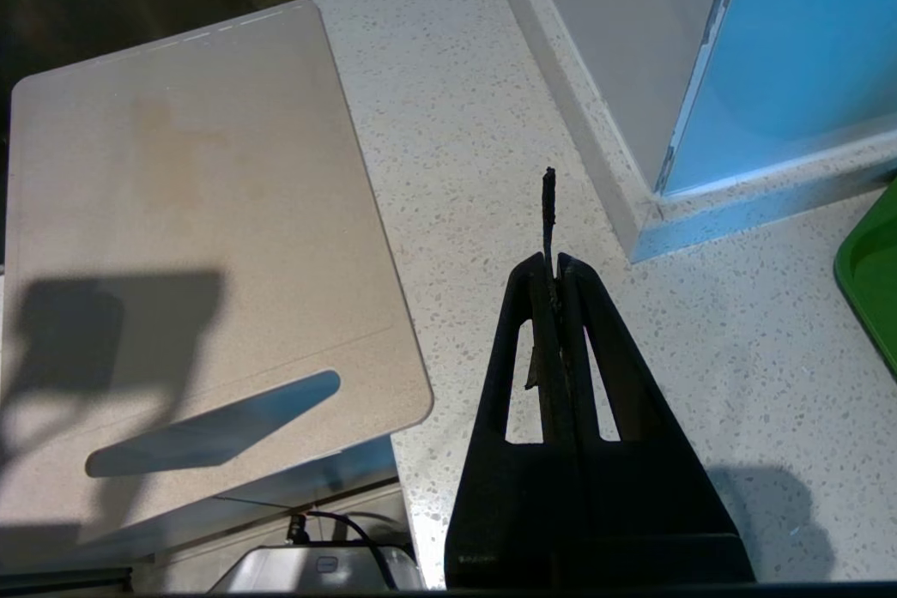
Width of the cutting board please.
A) 10.4 inches
B) 5.8 inches
A
The cutting board is how far from the camera?
A) 15.1 inches
B) 21.1 inches
A
